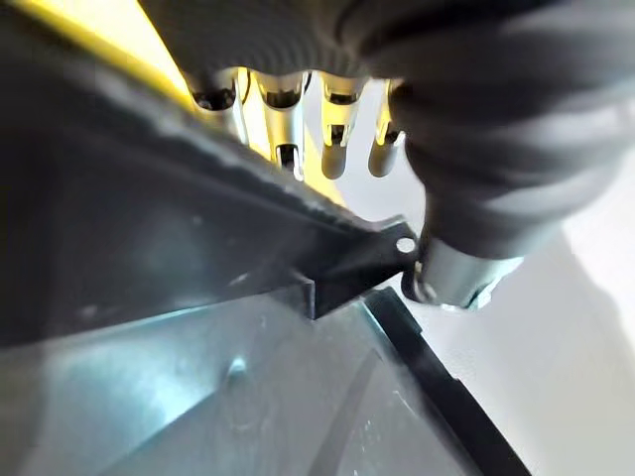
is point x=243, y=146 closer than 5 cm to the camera nope
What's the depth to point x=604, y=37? Maybe 4.5 cm.
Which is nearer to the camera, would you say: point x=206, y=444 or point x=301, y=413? Point x=206, y=444 is closest.
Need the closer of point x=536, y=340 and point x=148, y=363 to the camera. The closer one is point x=148, y=363.
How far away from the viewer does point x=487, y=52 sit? 4.8 cm.
